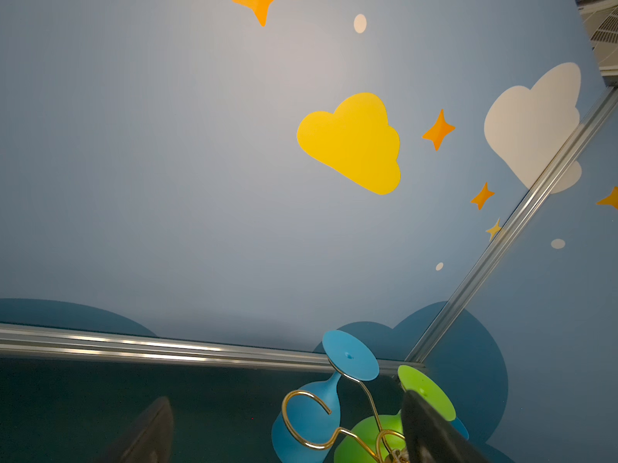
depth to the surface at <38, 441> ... 30.0 centimeters
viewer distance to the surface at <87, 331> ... 39.8 centimeters
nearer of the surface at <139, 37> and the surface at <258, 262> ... the surface at <139, 37>
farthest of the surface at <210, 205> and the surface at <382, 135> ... the surface at <382, 135>
